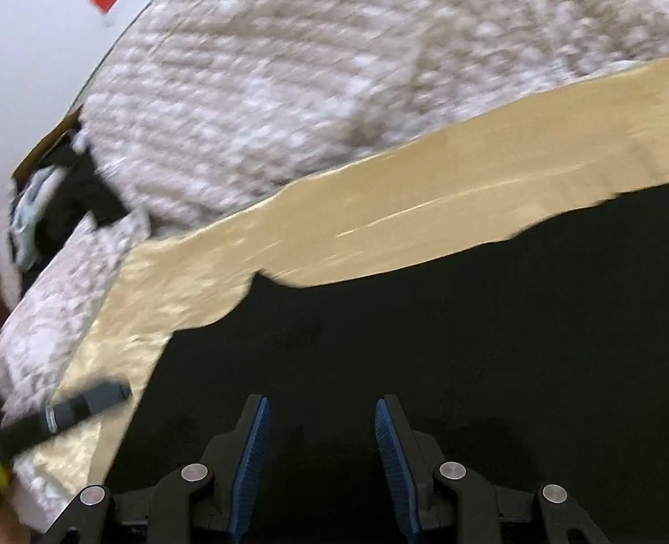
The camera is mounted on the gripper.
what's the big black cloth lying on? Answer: a shiny gold sheet
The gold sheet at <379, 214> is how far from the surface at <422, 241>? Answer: Around 7.2 cm
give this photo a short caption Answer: gripper over rumpled fabrics
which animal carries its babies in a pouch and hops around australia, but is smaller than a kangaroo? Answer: a wallaby
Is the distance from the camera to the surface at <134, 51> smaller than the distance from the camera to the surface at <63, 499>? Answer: No
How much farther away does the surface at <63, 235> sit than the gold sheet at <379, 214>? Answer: Around 26.5 cm
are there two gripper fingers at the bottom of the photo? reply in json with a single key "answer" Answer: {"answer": "yes"}
